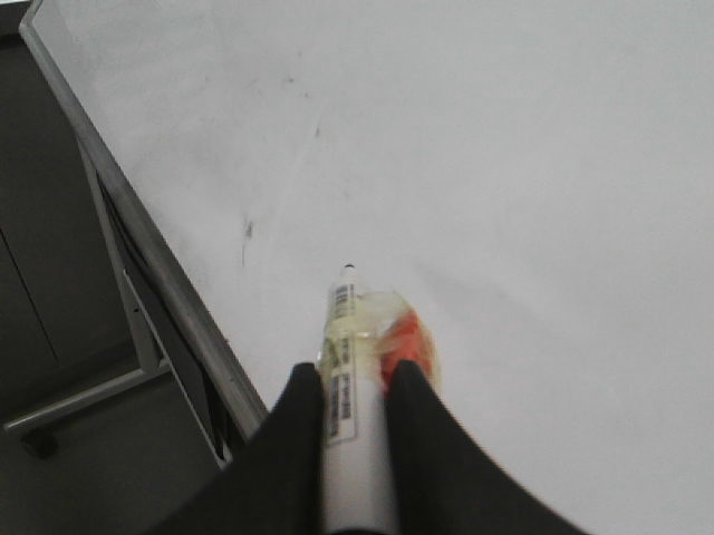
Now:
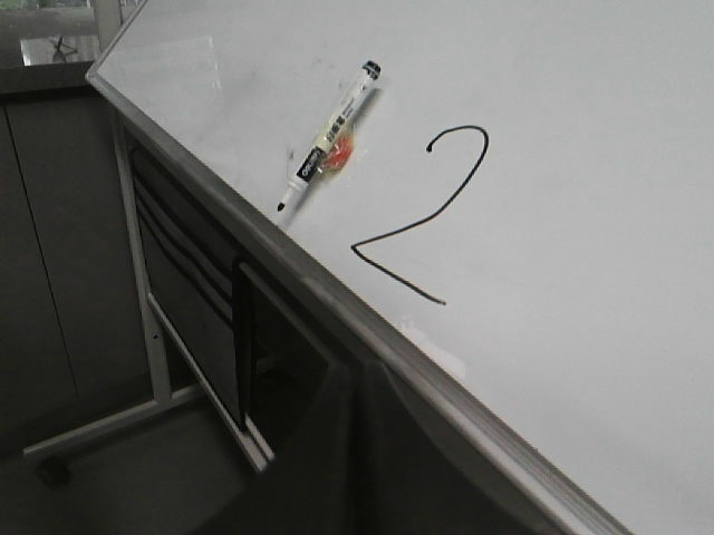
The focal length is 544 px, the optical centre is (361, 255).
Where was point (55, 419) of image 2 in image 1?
[36, 390]
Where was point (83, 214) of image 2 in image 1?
[40, 187]
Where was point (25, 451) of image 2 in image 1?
[6, 426]
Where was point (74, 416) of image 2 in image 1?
[56, 386]
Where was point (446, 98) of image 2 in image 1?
[469, 202]
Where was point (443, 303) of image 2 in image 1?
out of view
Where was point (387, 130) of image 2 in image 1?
[380, 231]
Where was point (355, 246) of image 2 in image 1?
hidden
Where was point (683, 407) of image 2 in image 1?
out of view
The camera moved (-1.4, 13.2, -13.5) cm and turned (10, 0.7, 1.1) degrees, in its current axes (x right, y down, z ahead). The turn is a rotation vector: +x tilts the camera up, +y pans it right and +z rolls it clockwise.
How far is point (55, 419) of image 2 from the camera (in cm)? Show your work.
Match in image 1: (36, 390)
Lens distortion: small
With the camera's turn undone = (36, 390) rotated by (-10, -0.7, -1.1) degrees = (10, 505)
Disparity in y = 505 - 419 = 86 px
Pixels from centre = 505 - 255 = 250 px
Depth = (focal length · move down - pixels from centre · move ahead) / disparity = (544 · 13.2 - 250 · (-13.5)) / 86 = (7180.8 - (-3375)) / 86 = 10555.8 / 86 = 122.7 cm
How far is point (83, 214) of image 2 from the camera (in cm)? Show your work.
Match in image 1: (40, 187)
Lens distortion: small
With the camera's turn undone = (40, 187) rotated by (-10, -0.7, -1.1) degrees = (32, 288)
Disparity in y = 288 - 214 = 74 px
Pixels from centre = 288 - 255 = 33 px
Depth = (focal length · move down - pixels from centre · move ahead) / disparity = (544 · 13.2 - 33 · (-13.5)) / 74 = (7180.8 - (-445.5)) / 74 = 7626.3 / 74 = 103.1 cm
